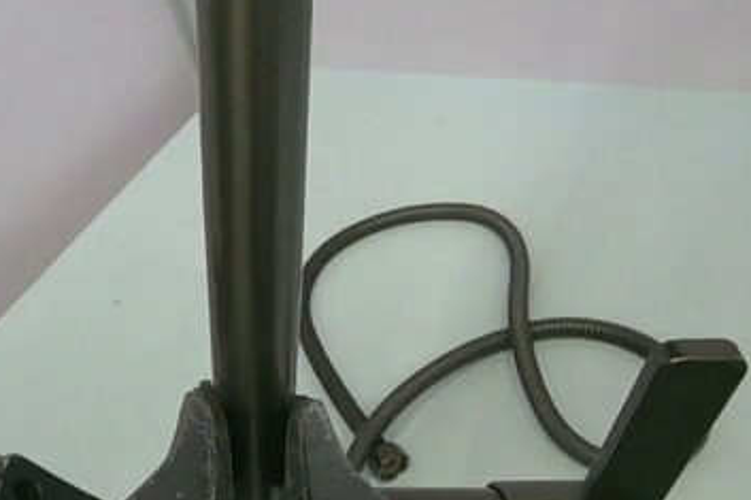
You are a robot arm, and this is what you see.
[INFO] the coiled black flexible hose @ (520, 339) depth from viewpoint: 55.8 cm
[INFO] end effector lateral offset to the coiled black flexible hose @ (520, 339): 16.8 cm to the right
